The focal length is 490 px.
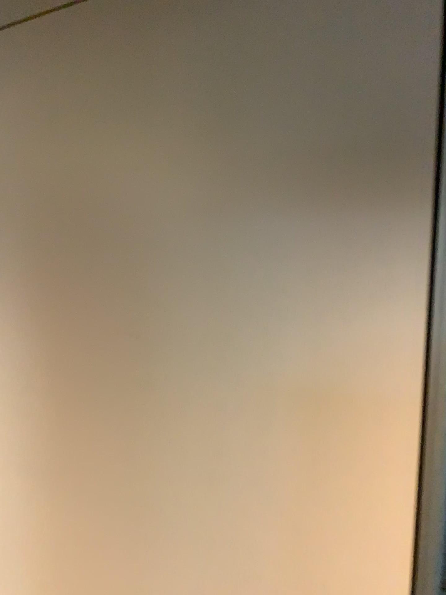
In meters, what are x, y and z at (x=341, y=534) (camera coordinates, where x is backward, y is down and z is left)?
(-0.74, 0.36, -0.18)

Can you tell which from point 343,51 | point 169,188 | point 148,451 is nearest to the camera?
point 343,51

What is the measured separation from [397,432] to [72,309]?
66 centimetres

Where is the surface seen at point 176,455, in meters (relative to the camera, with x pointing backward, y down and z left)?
(-0.89, 0.30, 0.08)

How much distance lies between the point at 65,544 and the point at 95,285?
22.2 inches

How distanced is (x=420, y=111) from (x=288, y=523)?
2.08 feet

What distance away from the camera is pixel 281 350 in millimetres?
772

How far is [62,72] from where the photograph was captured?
3.27 feet

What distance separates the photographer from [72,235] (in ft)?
3.30

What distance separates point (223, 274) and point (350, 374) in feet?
0.85

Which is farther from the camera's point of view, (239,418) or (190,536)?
(190,536)

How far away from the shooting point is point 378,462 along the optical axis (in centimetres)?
70

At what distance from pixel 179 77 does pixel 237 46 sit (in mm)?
116

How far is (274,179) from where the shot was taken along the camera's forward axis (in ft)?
2.52

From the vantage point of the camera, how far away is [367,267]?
697 mm

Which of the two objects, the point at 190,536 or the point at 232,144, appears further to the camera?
the point at 190,536

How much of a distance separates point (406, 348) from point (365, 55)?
1.34ft

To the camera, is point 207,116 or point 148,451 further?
point 148,451

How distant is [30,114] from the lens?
3.46 ft

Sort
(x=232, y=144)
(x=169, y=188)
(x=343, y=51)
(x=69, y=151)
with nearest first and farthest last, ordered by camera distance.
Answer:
(x=343, y=51) → (x=232, y=144) → (x=169, y=188) → (x=69, y=151)

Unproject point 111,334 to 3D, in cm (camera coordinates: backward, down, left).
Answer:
(-96, 8, 21)

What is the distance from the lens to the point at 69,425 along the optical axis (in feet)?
3.40

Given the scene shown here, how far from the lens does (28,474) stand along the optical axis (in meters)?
1.11
